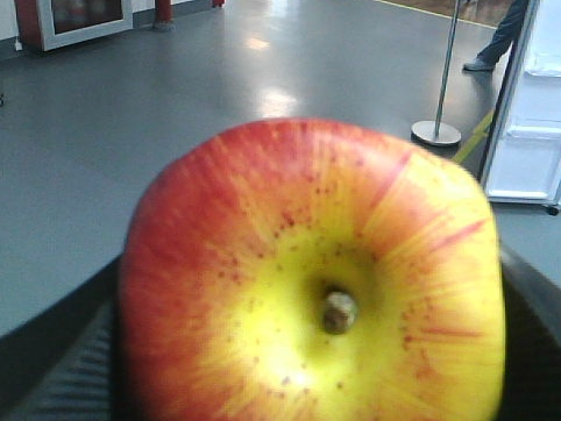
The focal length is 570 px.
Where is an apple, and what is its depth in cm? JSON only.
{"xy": [311, 278], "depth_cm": 9.4}
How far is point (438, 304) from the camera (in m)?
0.091
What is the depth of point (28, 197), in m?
2.311
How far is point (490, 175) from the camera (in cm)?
247.6
